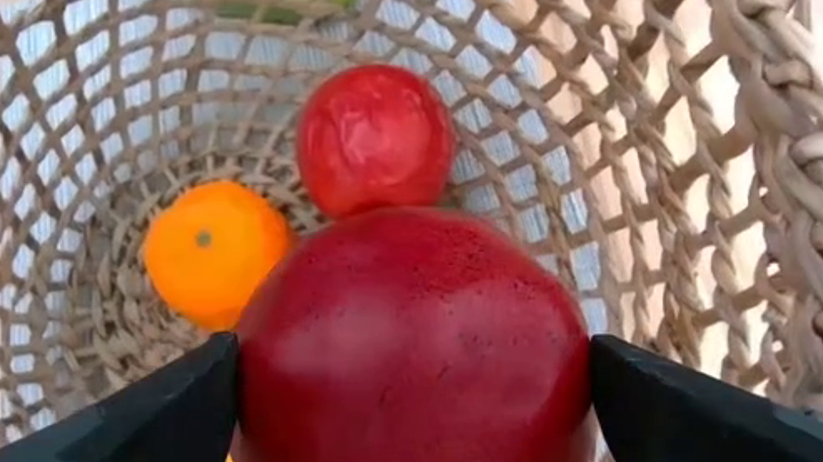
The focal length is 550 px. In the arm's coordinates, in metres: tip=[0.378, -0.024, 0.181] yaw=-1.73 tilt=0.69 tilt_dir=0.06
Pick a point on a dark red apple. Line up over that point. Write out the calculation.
Dark red apple: at (413, 449)
Spot straight below the gripper: (423, 352)
Gap right in the picture ≈ -0.001 m
Gap up in the picture ≈ -0.017 m
Picture right, in the arm's axes = (cos(yaw), sin(yaw)) = (cos(-1.73), sin(-1.73)) = (-0.159, -0.987)
Picture up, in the arm's axes = (-sin(yaw), cos(yaw)) = (0.987, -0.159)
Move = gap right × picture right + gap up × picture up = -0.001 × (-0.159, -0.987) + (-0.017) × (0.987, -0.159) = (-0.017, 0.004) m
New position = tip + move = (0.378, -0.024) + (-0.017, 0.004) = (0.361, -0.020) m
Distance to move = √((-0.017)² + 0.004²) = 0.017 m
Lined up to begin with (within 0.02 m)? 0.017 < 0.02, so yes
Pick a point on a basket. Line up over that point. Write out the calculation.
Basket: at (680, 222)
Spot straight below the gripper: (423, 352)
Gap right in the picture ≈ 0.081 m
Gap up in the picture ≈ 0.052 m
Picture right, in the arm's axes = (cos(yaw), sin(yaw)) = (cos(-1.73), sin(-1.73)) = (-0.159, -0.987)
Picture up, in the arm's axes = (-sin(yaw), cos(yaw)) = (0.987, -0.159)
Move = gap right × picture right + gap up × picture up = 0.081 × (-0.159, -0.987) + 0.052 × (0.987, -0.159) = (0.038, -0.088) m
New position = tip + move = (0.378, -0.024) + (0.038, -0.088) = (0.416, -0.112) m
Distance to move = √(0.038² + (-0.088)²) = 0.096 m
Lined up to begin with (within 0.02 m)? 0.096 ≥ 0.02, so no
